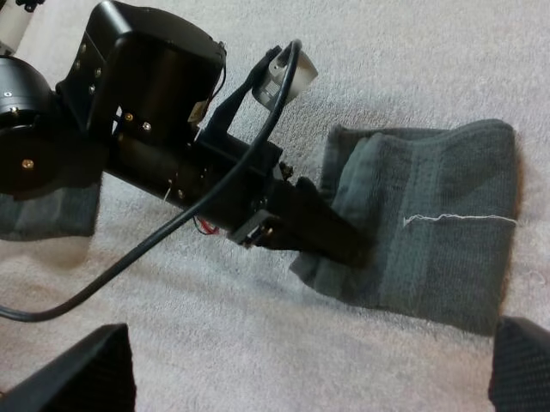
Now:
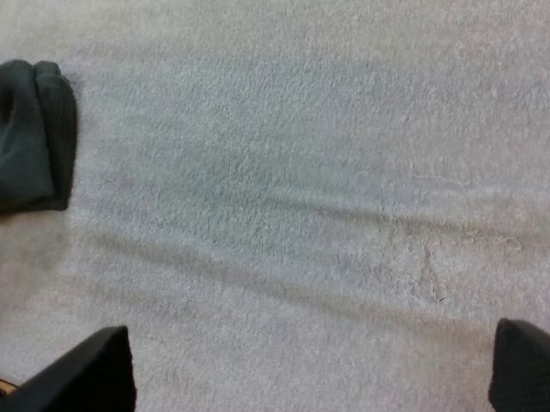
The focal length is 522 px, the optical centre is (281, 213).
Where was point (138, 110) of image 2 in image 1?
hidden
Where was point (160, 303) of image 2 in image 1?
[182, 330]
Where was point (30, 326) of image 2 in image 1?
[54, 350]
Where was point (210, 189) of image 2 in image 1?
hidden
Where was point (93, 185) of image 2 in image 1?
[119, 212]
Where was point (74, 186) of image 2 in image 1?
[100, 213]
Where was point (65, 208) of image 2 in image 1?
[92, 234]
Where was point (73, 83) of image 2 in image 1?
hidden
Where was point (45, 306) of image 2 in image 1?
[70, 330]
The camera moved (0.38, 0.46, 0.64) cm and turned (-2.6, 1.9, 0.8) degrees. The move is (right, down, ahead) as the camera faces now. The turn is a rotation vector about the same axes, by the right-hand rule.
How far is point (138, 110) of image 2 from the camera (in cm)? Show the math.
Same point in image 1: hidden, so can't triangulate
Depth by eye ≈ 48.7 cm
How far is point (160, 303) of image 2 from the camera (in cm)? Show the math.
Same point in image 1: (182, 330)
Lens distortion: small
Without the rotation = (182, 330) rotated by (2.6, -1.9, -0.8) degrees = (166, 308)
Disparity in x = 166 - 160 = 6 px, too small to triangulate
Depth by eye ≈ 42.7 cm
